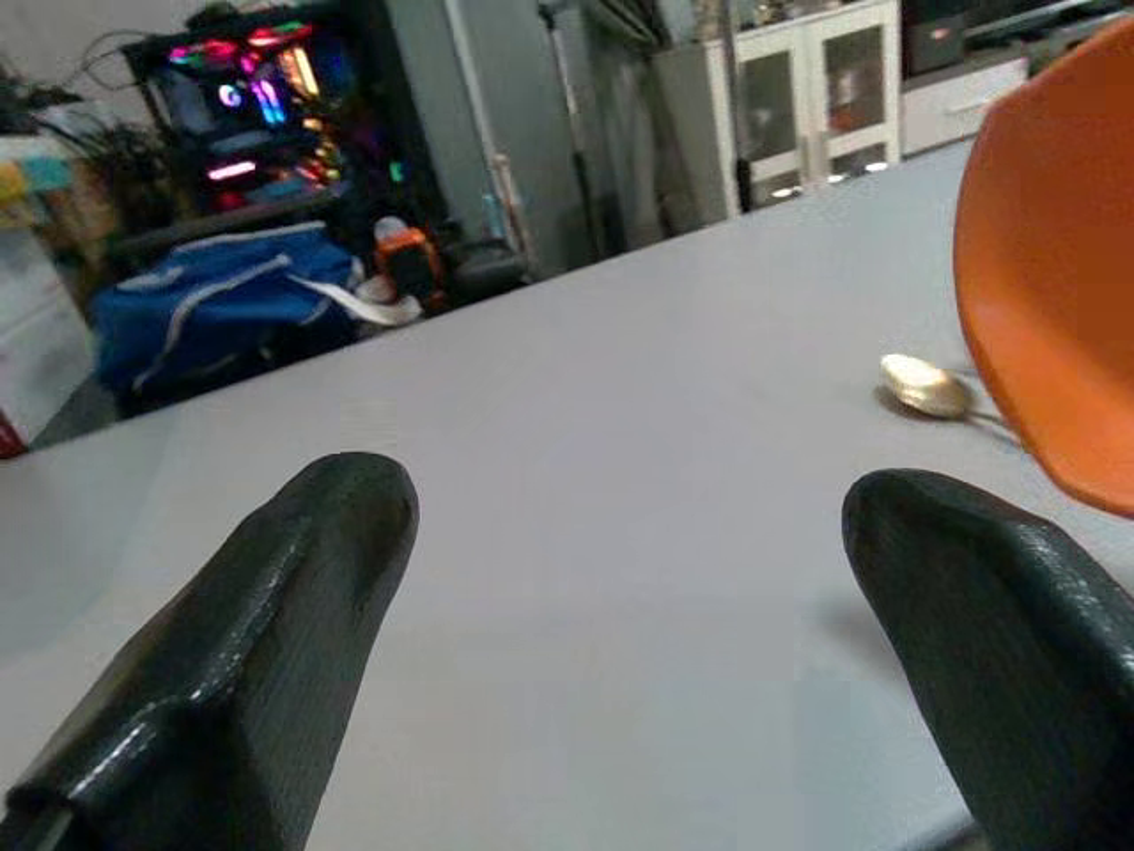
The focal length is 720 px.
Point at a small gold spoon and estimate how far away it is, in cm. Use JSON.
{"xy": [922, 383], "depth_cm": 41.8}
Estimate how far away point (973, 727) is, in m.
0.076
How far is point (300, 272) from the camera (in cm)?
87.3
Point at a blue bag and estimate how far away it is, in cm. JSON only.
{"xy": [233, 311], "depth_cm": 81.3}
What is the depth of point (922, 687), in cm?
8.7
